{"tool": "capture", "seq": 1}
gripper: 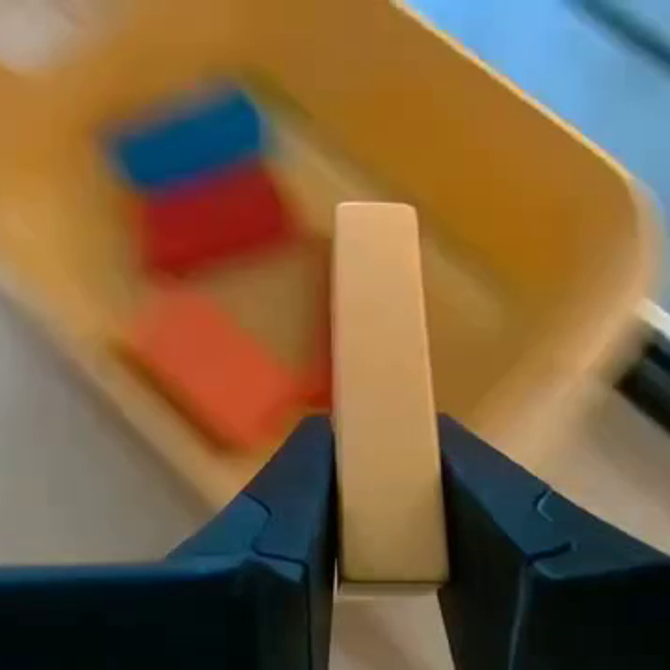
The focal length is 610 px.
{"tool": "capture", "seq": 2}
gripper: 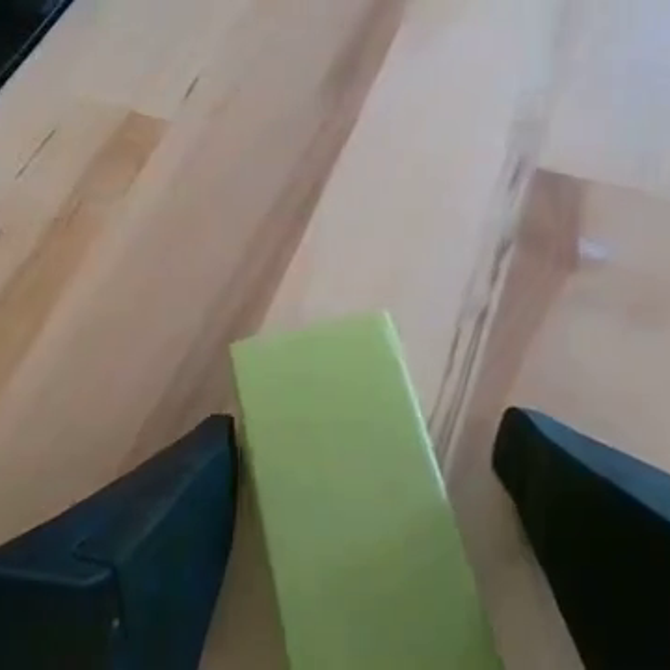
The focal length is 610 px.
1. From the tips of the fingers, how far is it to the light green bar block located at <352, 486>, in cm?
2.4 cm.
